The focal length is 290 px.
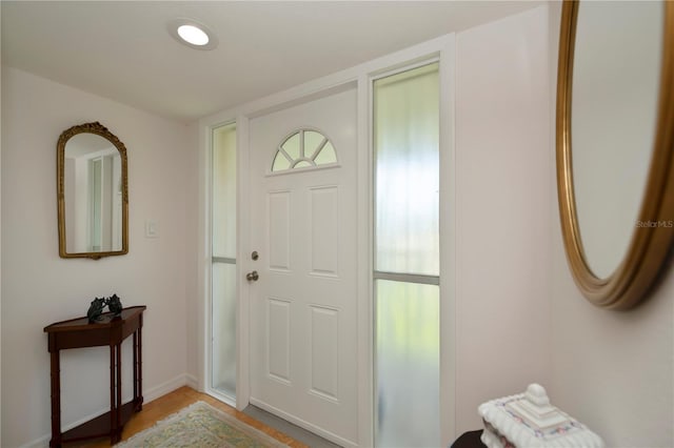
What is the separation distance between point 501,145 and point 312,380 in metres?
1.71

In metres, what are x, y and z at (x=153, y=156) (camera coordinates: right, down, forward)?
(-1.45, -0.54, 2.31)

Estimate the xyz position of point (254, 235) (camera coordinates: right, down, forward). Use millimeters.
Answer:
(-603, 81, 2129)

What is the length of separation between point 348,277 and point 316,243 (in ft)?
0.98

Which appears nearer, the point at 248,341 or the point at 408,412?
the point at 408,412

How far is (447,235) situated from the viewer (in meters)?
1.35

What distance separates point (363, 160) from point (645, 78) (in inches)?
45.1

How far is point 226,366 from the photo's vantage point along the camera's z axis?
2.29 metres

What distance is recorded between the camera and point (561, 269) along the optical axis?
1049 millimetres

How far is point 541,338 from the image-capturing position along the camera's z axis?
116 cm

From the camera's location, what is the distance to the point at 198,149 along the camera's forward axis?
239 cm

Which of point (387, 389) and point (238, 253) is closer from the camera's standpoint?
point (387, 389)

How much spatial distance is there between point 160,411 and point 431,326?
2.02m

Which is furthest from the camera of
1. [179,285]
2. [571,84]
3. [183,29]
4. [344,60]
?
[179,285]

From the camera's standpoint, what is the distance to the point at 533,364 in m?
1.18

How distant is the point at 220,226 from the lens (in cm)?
235

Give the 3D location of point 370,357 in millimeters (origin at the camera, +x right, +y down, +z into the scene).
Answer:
(181, 728, 1594)

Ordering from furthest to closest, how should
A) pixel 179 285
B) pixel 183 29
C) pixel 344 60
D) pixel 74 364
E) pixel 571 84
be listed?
pixel 179 285
pixel 74 364
pixel 344 60
pixel 183 29
pixel 571 84

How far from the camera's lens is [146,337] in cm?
225

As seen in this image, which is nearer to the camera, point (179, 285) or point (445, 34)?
point (445, 34)

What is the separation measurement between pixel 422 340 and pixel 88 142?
7.93ft

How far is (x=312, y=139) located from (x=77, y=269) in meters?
1.74

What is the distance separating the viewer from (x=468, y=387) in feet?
4.27
